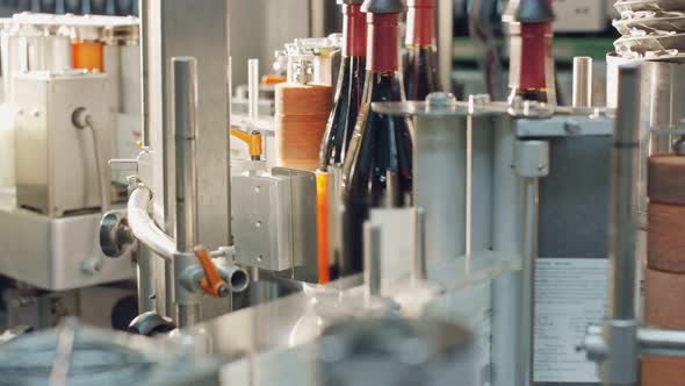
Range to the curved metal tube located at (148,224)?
1.81 m
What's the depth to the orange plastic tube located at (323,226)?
1.62 m
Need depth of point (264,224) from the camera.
1.76 m
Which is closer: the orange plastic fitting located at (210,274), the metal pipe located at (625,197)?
the metal pipe
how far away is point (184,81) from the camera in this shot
1.53 m
